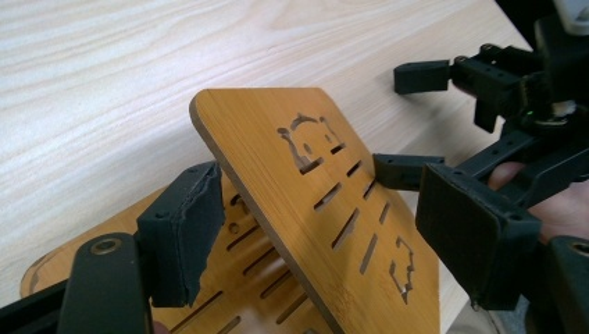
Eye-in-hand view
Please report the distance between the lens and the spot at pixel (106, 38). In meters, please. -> 0.176 m or so.
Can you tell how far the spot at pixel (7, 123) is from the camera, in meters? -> Its depth is about 0.146 m.
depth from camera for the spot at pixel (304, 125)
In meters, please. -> 0.157 m or so.
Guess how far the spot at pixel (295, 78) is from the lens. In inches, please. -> Close to 8.6 in.
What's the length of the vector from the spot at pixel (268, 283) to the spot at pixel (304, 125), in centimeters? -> My estimate is 8.4 cm.
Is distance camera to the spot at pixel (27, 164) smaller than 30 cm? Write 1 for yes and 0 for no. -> 1
